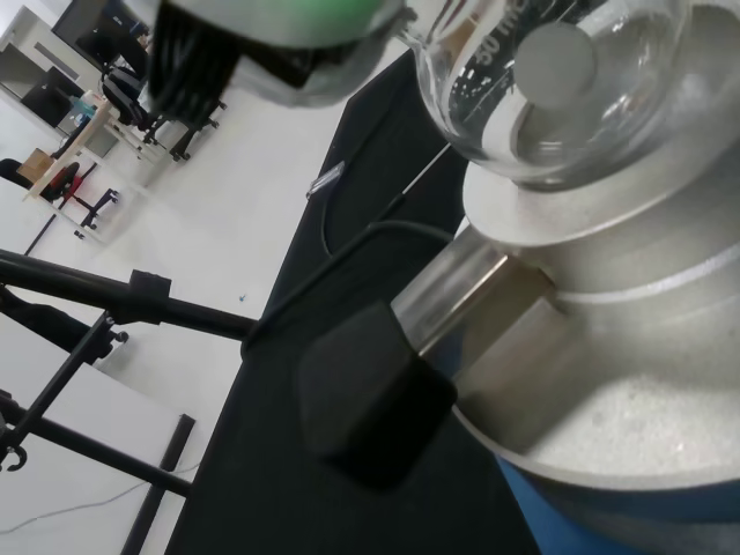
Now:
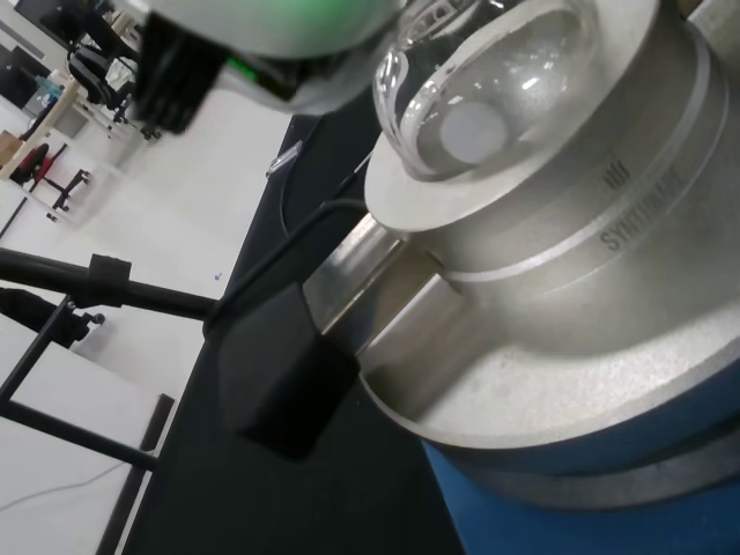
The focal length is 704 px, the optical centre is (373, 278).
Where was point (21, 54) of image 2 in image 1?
[56, 75]
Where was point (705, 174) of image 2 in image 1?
out of view
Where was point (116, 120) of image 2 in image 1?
[146, 141]
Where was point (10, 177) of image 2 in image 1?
[41, 194]
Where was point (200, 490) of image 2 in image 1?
[240, 516]
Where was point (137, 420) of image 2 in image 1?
[158, 440]
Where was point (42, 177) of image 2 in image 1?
[71, 195]
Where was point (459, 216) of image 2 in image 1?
[591, 230]
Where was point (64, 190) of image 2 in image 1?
[92, 208]
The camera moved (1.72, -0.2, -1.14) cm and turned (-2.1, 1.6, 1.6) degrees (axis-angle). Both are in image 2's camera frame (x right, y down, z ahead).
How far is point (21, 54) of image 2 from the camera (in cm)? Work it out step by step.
Same point in image 1: (56, 75)
Lens distortion: small
Corrected for the turn = (56, 75) rotated by (2.1, -1.6, -1.6) degrees = (22, 53)
Shift in x = 22 - 21 = 1 px, too small to triangulate
Depth: about 566.8 cm
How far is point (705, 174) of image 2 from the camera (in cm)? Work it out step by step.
Same point in image 1: out of view, so can't triangulate
Depth: about 13.1 cm
